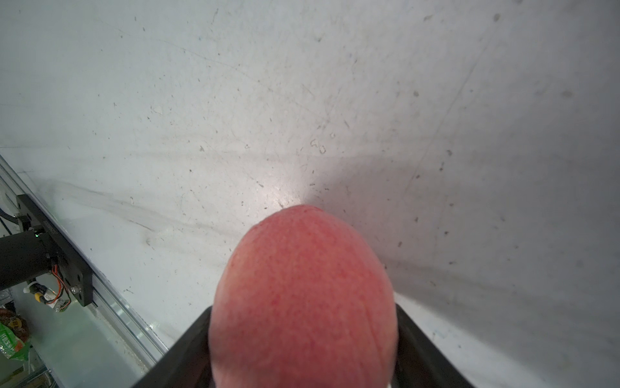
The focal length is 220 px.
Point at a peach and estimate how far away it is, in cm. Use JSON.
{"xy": [289, 316], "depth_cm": 6.1}
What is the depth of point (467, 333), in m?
0.10
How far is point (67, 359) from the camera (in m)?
0.47
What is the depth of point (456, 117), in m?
0.08
